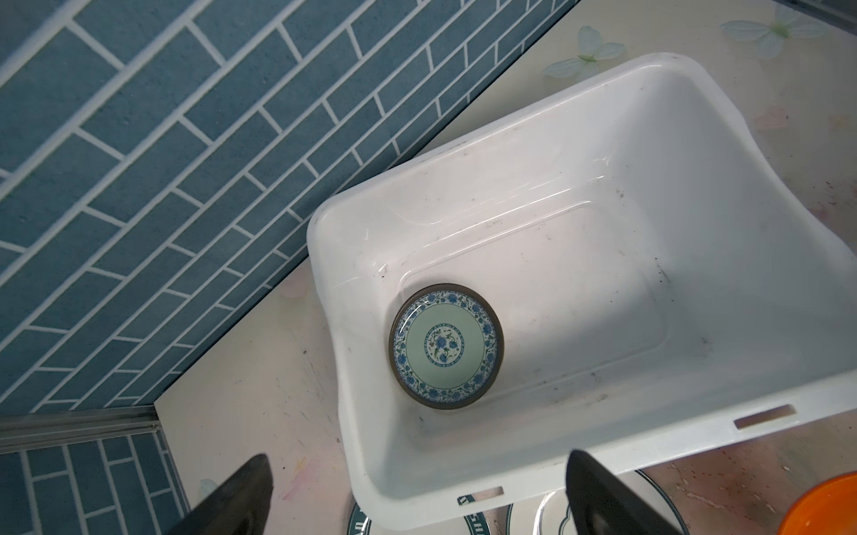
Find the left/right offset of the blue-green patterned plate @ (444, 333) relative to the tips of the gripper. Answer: From here, 0.042m right.
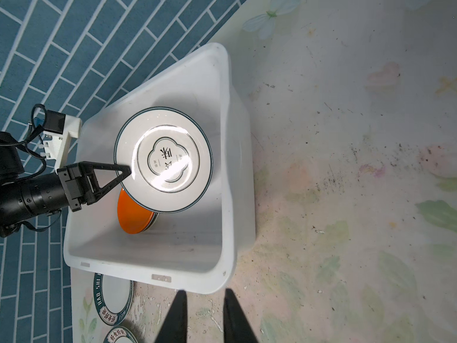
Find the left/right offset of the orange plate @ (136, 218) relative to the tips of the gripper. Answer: From here, 0.155m left.
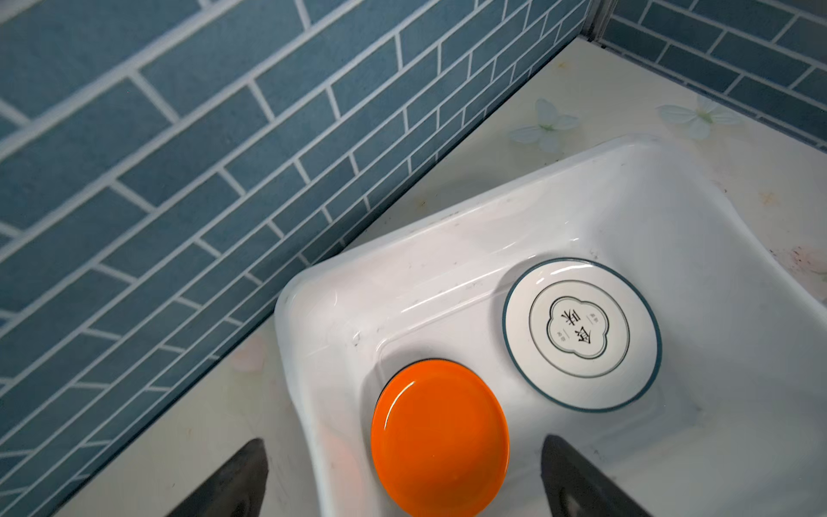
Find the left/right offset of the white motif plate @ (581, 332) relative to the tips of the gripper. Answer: From here, 0.235m right.
